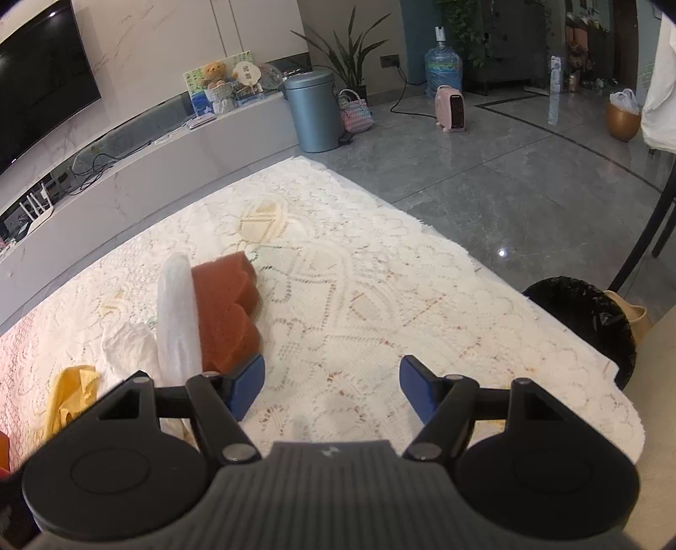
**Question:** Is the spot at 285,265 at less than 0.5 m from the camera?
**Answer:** yep

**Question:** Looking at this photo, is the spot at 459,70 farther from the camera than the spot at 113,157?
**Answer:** yep

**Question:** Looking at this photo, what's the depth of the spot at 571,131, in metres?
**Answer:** about 1.39 m

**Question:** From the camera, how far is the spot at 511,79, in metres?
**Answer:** about 1.95 m

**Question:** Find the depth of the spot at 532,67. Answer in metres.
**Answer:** about 1.98 m

